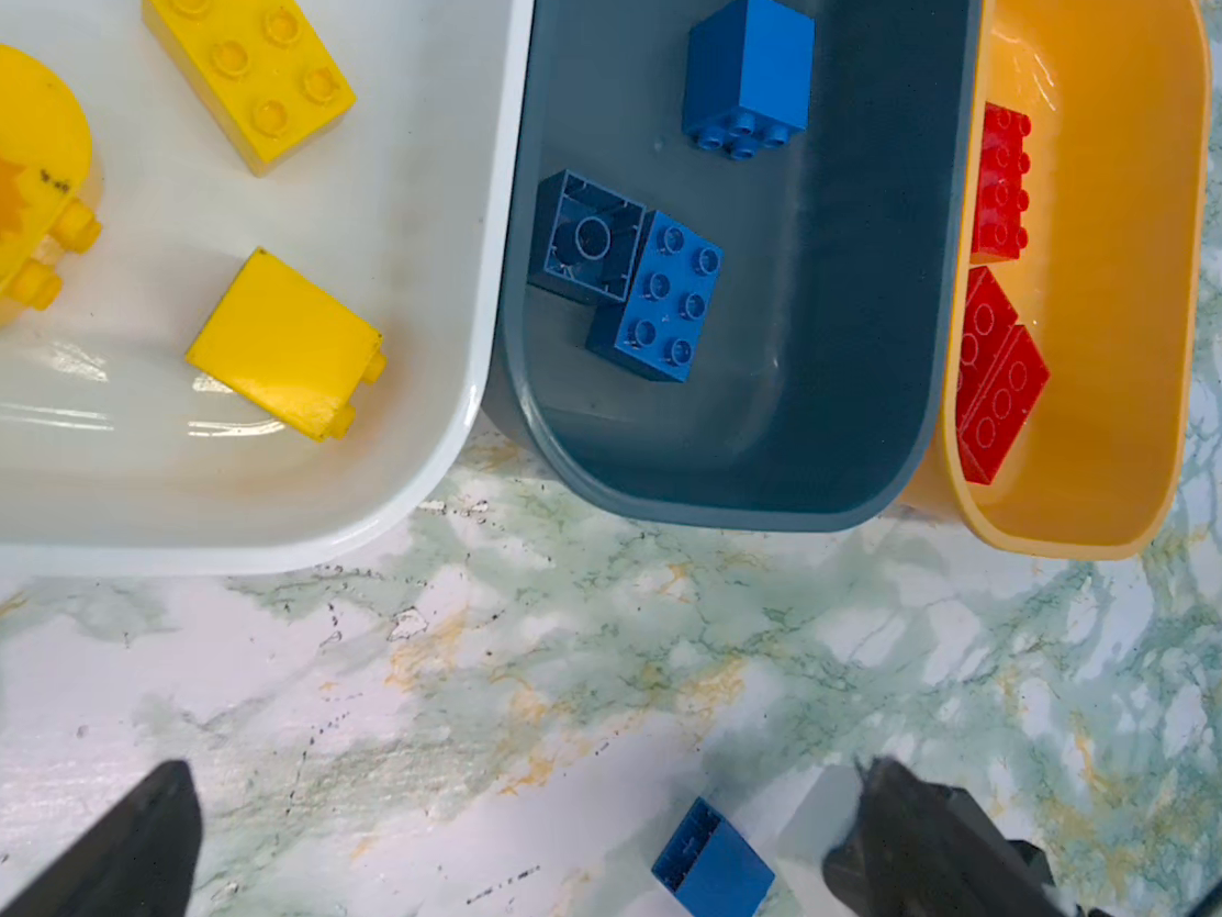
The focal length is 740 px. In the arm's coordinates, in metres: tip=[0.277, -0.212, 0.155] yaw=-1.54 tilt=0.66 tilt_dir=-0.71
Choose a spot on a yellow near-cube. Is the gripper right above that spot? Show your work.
Yellow near-cube: pixel (284, 347)
Where the gripper would land: (291, 562)
Error right in the image ~ -0.008 m
Error up in the image ~ 0.059 m
Image right, in the arm's axes = (cos(yaw), sin(yaw)) = (cos(-1.54), sin(-1.54)) = (0.031, -1.000)
Image up, in the arm's axes = (-sin(yaw), cos(yaw)) = (1.000, 0.031)
Move = error right * image right + error up * image up = -0.008 * (0.031, -1.000) + 0.059 * (1.000, 0.031) = (0.059, 0.010) m
New position = tip + move = (0.277, -0.212) + (0.059, 0.010) = (0.336, -0.202) m
Length of the move = sqrt(0.059**2 + 0.010**2) = 0.060 m
Lined up (within 0.02 m)? 0.060 >= 0.02, so no
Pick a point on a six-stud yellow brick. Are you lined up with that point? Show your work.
Six-stud yellow brick: pixel (244, 48)
Where the gripper would land: (291, 562)
Error right in the image ~ -0.017 m
Error up in the image ~ 0.132 m
Image right, in the arm's axes = (cos(yaw), sin(yaw)) = (cos(-1.54), sin(-1.54)) = (0.031, -1.000)
Image up, in the arm's axes = (-sin(yaw), cos(yaw)) = (1.000, 0.031)
Move = error right * image right + error up * image up = -0.017 * (0.031, -1.000) + 0.132 * (1.000, 0.031) = (0.131, 0.021) m
New position = tip + move = (0.277, -0.212) + (0.131, 0.021) = (0.408, -0.191) m
Length of the move = sqrt(0.131**2 + 0.021**2) = 0.133 m
Lined up (within 0.02 m)? 0.133 >= 0.02, so no
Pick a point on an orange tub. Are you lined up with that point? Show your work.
Orange tub: pixel (1111, 221)
Where the gripper would land: (291, 562)
Error right in the image ~ 0.371 m
Error up in the image ~ 0.121 m
Image right, in the arm's axes = (cos(yaw), sin(yaw)) = (cos(-1.54), sin(-1.54)) = (0.031, -1.000)
Image up, in the arm's axes = (-sin(yaw), cos(yaw)) = (1.000, 0.031)
Move = error right * image right + error up * image up = 0.371 * (0.031, -1.000) + 0.121 * (1.000, 0.031) = (0.133, -0.367) m
New position = tip + move = (0.277, -0.212) + (0.133, -0.367) = (0.410, -0.579) m
Length of the move = sqrt(0.133**2 + (-0.367)**2) = 0.390 m
Lined up (within 0.02 m)? 0.390 >= 0.02, so no
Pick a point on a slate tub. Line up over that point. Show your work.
Slate tub: pixel (894, 104)
Where the gripper would land: (291, 562)
Error right in the image ~ 0.207 m
Error up in the image ~ 0.146 m
Image right, in the arm's axes = (cos(yaw), sin(yaw)) = (cos(-1.54), sin(-1.54)) = (0.031, -1.000)
Image up, in the arm's axes = (-sin(yaw), cos(yaw)) = (1.000, 0.031)
Move = error right * image right + error up * image up = 0.207 * (0.031, -1.000) + 0.146 * (1.000, 0.031) = (0.152, -0.202) m
New position = tip + move = (0.277, -0.212) + (0.152, -0.202) = (0.429, -0.414) m
Length of the move = sqrt(0.152**2 + (-0.202)**2) = 0.253 m
Lined up to begin with (within 0.02 m)? 0.253 >= 0.02, so no
